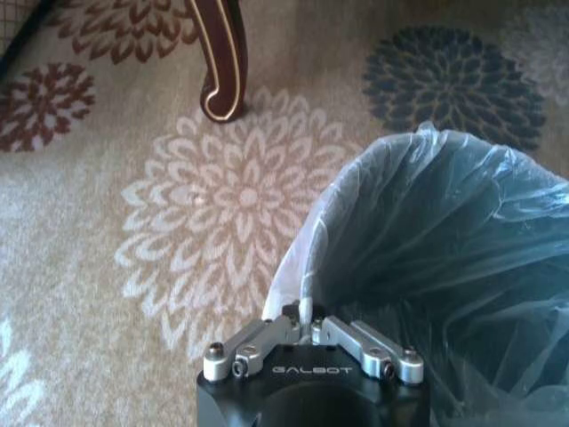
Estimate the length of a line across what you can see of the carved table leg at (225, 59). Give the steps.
Real size ≈ 7.5 cm
Edges: (206, 61), (247, 57)
Size in the image = √((247 − 206)² + (61 − 57)²) = 41 px
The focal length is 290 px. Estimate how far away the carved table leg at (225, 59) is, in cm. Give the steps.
Distance = focal length × real size / size in the image = 290 × 7.5 / 41 = 53.0 cm
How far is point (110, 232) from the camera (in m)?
0.508
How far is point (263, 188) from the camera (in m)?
0.541
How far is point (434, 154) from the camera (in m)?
0.211
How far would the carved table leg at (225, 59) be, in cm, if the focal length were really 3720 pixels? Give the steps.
Distance = focal length × real size / size in the image = 3720 × 7.5 / 41 = 680.5 cm
